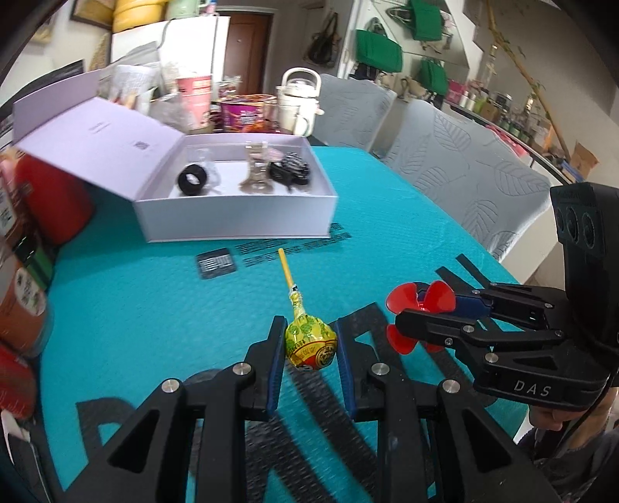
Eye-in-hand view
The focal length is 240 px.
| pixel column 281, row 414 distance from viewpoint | 145 millimeters |
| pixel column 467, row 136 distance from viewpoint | 441 millimeters |
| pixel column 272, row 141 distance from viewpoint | 385 millimeters |
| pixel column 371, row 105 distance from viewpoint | 660 millimeters |
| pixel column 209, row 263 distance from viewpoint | 231 millimeters |
